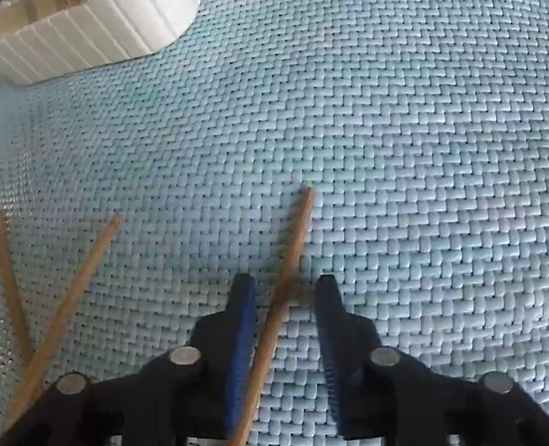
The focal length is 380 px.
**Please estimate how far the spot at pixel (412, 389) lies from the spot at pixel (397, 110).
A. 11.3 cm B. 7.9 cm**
A.

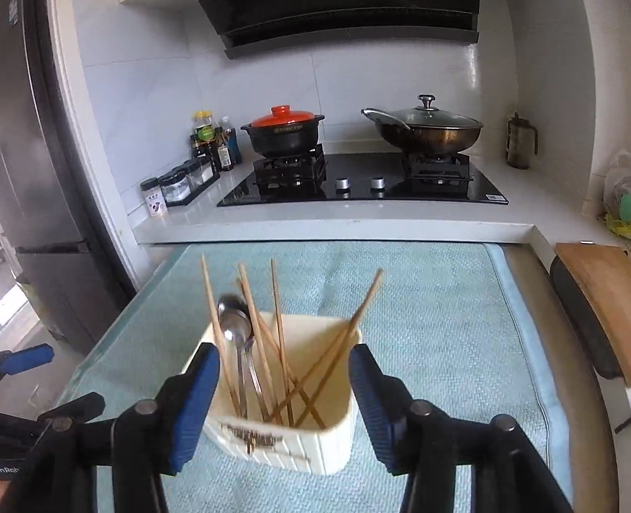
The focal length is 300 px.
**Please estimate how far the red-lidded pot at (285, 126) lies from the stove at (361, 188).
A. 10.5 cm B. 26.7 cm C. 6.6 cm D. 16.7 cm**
B.

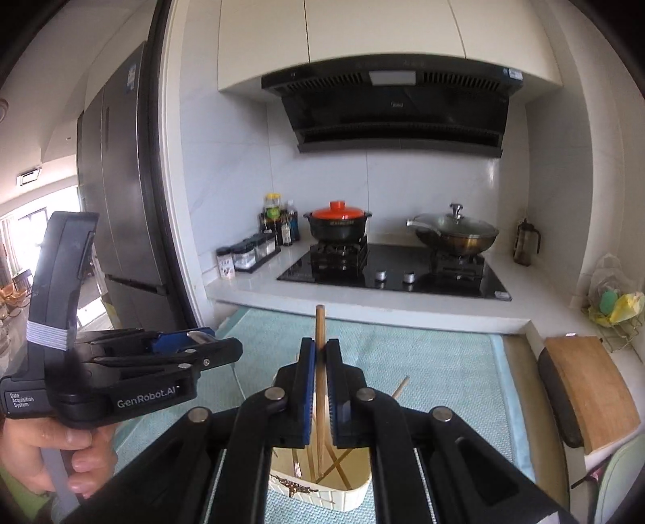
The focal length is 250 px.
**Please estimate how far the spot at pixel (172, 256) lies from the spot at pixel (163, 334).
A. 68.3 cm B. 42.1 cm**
A.

